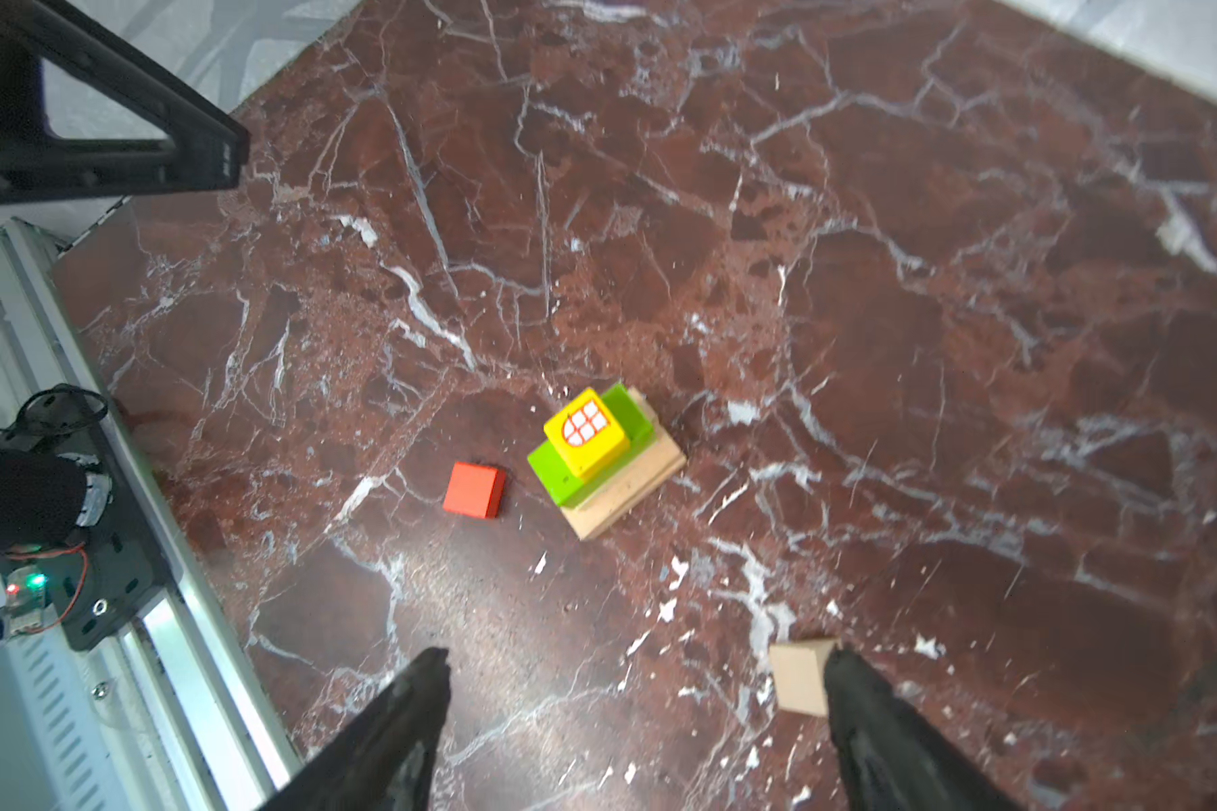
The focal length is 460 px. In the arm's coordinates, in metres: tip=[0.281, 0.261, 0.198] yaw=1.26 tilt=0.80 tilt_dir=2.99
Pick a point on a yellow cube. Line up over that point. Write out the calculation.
Yellow cube: at (587, 431)
Going straight down, the gripper lands at: (677, 603)
Gap right in the picture ≈ -0.034 m
Gap up in the picture ≈ 0.075 m
Picture right, in the arm's axes = (cos(yaw), sin(yaw)) = (cos(1.26), sin(1.26)) = (0.306, 0.952)
Picture up, in the arm's axes = (-sin(yaw), cos(yaw)) = (-0.952, 0.306)
Move = gap right · picture right + gap up · picture up = -0.034 · (0.306, 0.952) + 0.075 · (-0.952, 0.306) = (-0.082, -0.009) m
New position = tip + move = (0.281, 0.261) + (-0.082, -0.009) = (0.199, 0.252) m
Length of the move = √((-0.082)² + (-0.009)²) = 0.082 m
Lined up already (within 0.02 m)? 0.082 ≥ 0.02, so no
